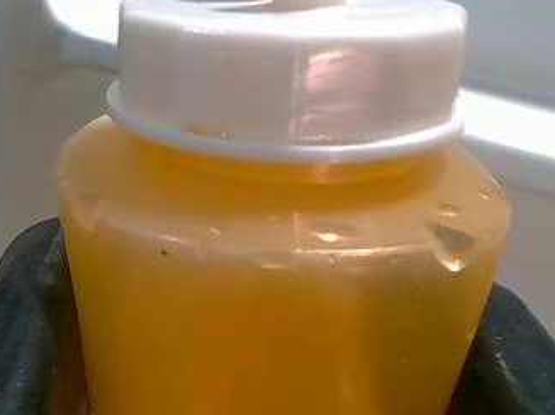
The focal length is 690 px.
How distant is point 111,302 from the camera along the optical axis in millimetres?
62

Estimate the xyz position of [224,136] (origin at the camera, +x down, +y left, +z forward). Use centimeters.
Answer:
(-0.6, 0.5, 6.0)

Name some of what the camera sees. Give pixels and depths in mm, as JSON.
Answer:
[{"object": "bottle", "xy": [280, 312], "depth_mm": 58}]

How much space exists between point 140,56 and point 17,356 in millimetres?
29

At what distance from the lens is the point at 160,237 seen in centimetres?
5.7

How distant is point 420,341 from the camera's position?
0.206ft

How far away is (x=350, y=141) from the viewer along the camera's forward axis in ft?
0.20

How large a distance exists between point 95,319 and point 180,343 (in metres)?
0.01

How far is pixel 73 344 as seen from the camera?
0.07 metres

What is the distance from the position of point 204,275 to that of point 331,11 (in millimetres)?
26

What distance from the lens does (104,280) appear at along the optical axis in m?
0.06

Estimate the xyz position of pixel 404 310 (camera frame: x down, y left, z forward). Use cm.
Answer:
(0.9, -1.1, 6.0)

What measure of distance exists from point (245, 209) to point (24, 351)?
2.4cm

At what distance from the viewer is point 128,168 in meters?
0.06

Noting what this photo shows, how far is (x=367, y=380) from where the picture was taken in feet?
0.20
